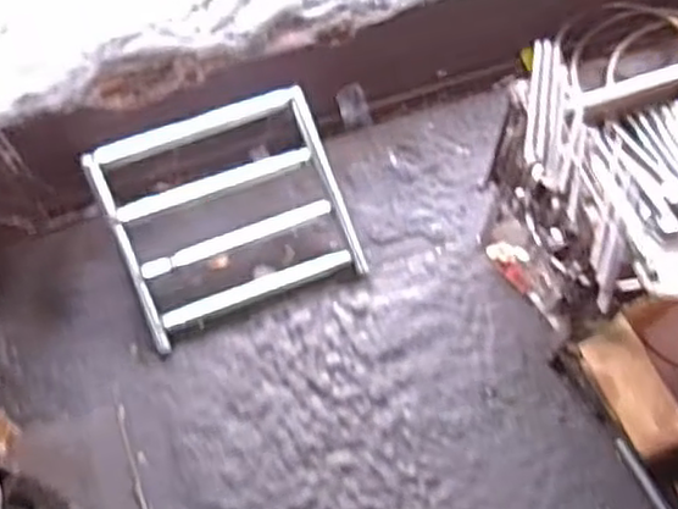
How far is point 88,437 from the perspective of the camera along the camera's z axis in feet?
4.830

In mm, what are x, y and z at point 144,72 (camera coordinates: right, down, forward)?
(-345, -326, 1618)

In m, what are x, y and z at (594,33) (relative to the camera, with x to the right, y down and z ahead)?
(0.553, -0.469, 1.771)

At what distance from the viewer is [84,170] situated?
1.581m

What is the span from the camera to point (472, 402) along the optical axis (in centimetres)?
148.9

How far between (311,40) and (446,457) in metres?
0.828

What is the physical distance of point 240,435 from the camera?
1476mm

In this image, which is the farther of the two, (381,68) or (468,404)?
(381,68)

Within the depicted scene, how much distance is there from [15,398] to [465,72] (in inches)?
42.87

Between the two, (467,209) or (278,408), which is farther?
(467,209)

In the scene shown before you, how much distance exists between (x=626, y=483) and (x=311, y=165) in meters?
0.833

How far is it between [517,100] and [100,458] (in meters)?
0.911

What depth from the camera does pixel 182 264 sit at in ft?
5.175

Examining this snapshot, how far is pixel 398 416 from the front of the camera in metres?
1.485

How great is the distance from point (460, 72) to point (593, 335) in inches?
27.64

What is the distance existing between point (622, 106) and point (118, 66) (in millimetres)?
904

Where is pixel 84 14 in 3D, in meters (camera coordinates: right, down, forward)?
(-0.463, -0.441, 1.677)

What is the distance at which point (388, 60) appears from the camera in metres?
1.736

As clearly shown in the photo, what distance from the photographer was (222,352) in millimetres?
1541

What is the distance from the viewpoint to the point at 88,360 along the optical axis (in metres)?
1.550
